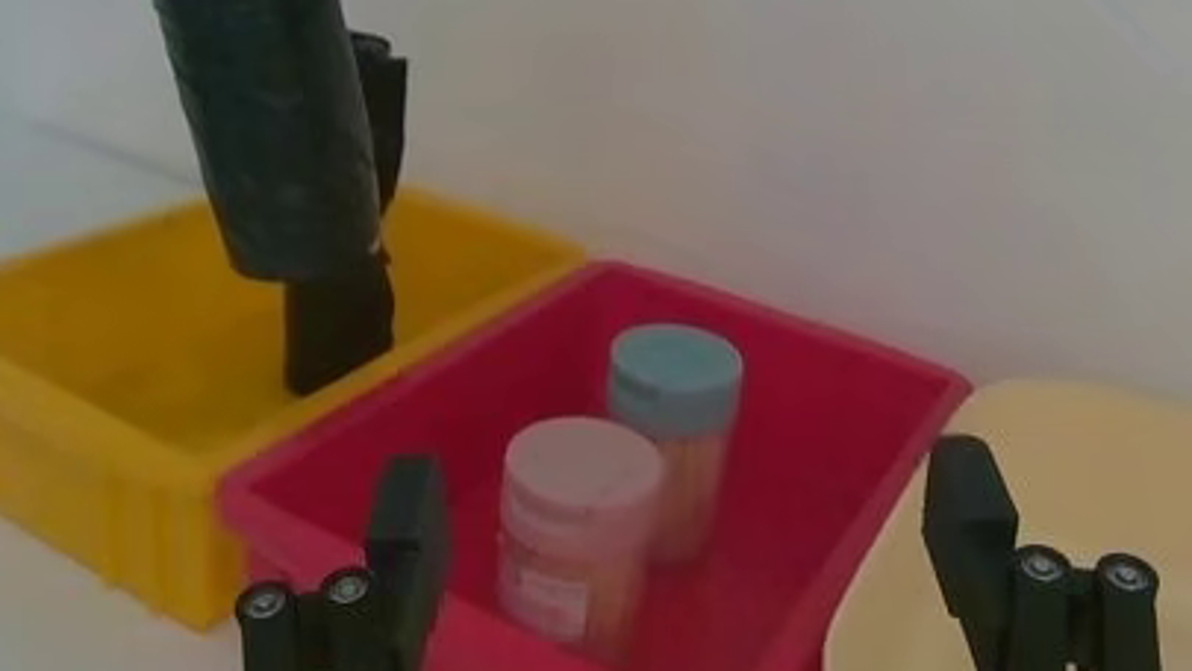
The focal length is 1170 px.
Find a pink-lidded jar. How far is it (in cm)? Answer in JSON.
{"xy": [581, 498], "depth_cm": 34.3}
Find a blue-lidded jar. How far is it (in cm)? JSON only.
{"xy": [672, 372], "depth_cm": 42.1}
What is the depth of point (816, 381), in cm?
49.2
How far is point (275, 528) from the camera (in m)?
0.336
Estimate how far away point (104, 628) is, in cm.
38.5
